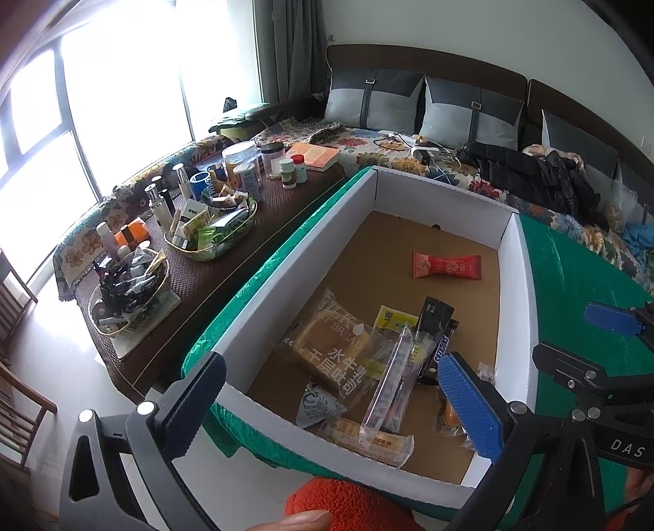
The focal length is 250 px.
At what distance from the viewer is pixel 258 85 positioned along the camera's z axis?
1.187 meters

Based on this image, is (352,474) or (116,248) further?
(116,248)

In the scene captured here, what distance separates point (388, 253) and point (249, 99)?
5.146 feet

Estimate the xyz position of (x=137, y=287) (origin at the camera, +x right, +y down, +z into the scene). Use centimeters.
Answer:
(-39.7, 1.6, 40.7)

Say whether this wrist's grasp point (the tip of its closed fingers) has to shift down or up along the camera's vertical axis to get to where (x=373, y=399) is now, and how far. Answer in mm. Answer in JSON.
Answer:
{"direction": "down", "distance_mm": 90}

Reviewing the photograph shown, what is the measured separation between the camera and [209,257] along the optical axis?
0.521 metres

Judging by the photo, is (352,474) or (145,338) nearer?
(352,474)

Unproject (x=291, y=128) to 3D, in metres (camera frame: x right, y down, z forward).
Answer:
(-0.219, -0.841, 1.202)

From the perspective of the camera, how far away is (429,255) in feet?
1.284

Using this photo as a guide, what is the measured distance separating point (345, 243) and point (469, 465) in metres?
0.400

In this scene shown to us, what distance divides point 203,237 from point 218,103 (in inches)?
78.67

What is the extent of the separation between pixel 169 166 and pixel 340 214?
3.085 feet

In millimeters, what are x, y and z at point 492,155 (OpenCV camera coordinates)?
(706, -541, 830)

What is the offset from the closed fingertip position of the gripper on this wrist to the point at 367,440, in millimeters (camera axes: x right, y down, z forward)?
(37, 126, 84)

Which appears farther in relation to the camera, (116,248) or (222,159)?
(222,159)

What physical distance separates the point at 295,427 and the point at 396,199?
456 millimetres

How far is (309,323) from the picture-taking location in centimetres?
29.0

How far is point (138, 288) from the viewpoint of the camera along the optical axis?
406 millimetres

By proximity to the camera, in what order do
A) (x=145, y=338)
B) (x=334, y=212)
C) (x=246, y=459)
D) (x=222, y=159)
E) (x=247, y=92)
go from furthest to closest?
(x=247, y=92) > (x=222, y=159) > (x=246, y=459) > (x=145, y=338) > (x=334, y=212)

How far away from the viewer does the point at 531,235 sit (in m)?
0.482

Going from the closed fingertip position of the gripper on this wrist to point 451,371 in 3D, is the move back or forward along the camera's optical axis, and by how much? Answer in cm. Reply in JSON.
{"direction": "back", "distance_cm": 3.5}

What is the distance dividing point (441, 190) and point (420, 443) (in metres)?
0.428

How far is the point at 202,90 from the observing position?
161.6cm

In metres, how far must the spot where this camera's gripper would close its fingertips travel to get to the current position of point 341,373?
0.134

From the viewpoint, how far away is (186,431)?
0.064m

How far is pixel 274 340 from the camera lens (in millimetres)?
307

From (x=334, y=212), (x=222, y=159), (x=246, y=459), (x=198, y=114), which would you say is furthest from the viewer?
(x=198, y=114)
